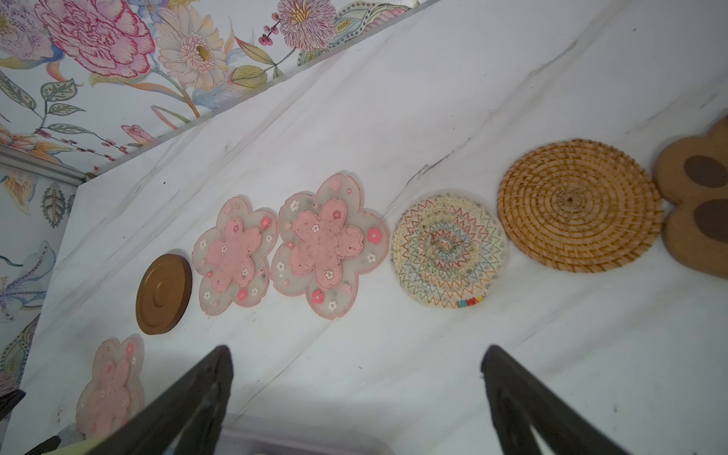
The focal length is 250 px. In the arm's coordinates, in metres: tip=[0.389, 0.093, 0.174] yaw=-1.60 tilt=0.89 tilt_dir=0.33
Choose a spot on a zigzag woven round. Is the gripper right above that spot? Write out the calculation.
Zigzag woven round: at (446, 250)
Where the gripper would land: (422, 332)
Gap right in the image ~ 0.030 m
Gap up in the image ~ 0.067 m
Image right, in the arm's axes = (cos(yaw), sin(yaw)) = (cos(-1.60), sin(-1.60)) = (-0.029, -1.000)
Image up, in the arm's axes = (-sin(yaw), cos(yaw)) = (1.000, -0.029)
Move = gap right * image right + gap up * image up = 0.030 * (-0.029, -1.000) + 0.067 * (1.000, -0.029) = (0.066, -0.032) m
Goal = tip + move = (0.389, 0.093) + (0.066, -0.032) = (0.455, 0.061) m
Length of the move = sqrt(0.066**2 + (-0.032)**2) = 0.073 m
Lined up (within 0.02 m)? 0.073 >= 0.02, so no
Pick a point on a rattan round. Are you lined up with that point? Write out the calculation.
Rattan round: at (579, 205)
Where the gripper would land: (422, 332)
Gap right in the image ~ 0.137 m
Gap up in the image ~ 0.091 m
Image right, in the arm's axes = (cos(yaw), sin(yaw)) = (cos(-1.60), sin(-1.60)) = (-0.029, -1.000)
Image up, in the arm's axes = (-sin(yaw), cos(yaw)) = (1.000, -0.029)
Move = gap right * image right + gap up * image up = 0.137 * (-0.029, -1.000) + 0.091 * (1.000, -0.029) = (0.087, -0.140) m
Goal = tip + move = (0.389, 0.093) + (0.087, -0.140) = (0.476, -0.047) m
Length of the move = sqrt(0.087**2 + (-0.140)**2) = 0.165 m
Lined up (within 0.02 m)? 0.165 >= 0.02, so no
